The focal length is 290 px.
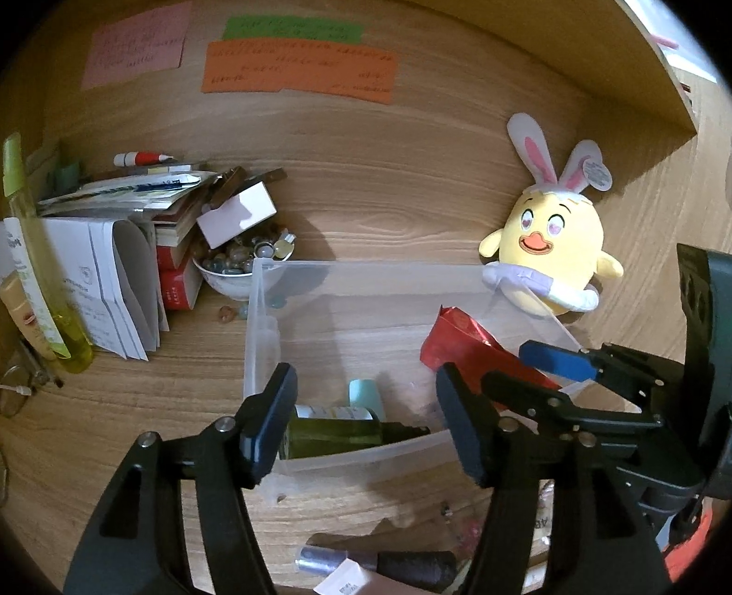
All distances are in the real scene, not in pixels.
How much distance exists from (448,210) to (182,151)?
0.35m

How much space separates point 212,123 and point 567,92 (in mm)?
495

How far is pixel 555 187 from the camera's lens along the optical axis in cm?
29.9

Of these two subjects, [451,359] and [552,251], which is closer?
[451,359]

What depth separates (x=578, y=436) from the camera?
0.06 metres

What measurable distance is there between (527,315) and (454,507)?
0.20 m

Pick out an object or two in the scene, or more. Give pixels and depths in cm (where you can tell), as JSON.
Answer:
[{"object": "red packet", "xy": [465, 340], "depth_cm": 21.8}, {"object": "clear plastic bin", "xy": [261, 321]}, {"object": "yellow-green bottle", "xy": [38, 270]}, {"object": "yellow bunny-eared plush", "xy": [549, 261], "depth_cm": 29.0}, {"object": "pale teal tube", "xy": [366, 398], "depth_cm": 20.0}, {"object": "green bottle", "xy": [340, 435], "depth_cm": 13.5}]

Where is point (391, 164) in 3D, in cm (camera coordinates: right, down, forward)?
(3.0, -15.8, 31.4)

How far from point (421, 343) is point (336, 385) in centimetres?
10.1

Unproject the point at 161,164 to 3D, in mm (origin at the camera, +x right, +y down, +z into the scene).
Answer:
(-213, -139, 217)

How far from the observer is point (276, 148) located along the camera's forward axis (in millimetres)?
271

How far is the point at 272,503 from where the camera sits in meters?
0.14

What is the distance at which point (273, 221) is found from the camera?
0.31 meters

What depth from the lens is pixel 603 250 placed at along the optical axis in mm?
308

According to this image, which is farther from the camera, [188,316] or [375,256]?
[375,256]

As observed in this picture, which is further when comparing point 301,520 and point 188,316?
point 188,316

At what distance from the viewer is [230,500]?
4.4 cm

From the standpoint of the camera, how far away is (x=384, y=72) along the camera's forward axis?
0.24m
